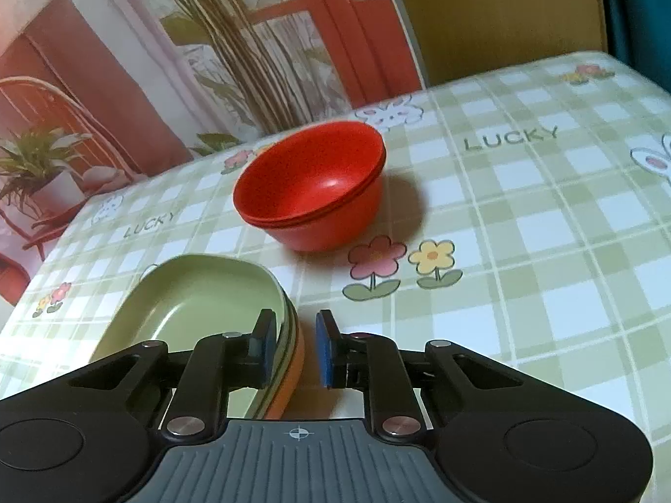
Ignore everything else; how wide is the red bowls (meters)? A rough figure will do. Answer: 0.10 m.
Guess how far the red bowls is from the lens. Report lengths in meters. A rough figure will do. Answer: 0.31 m.
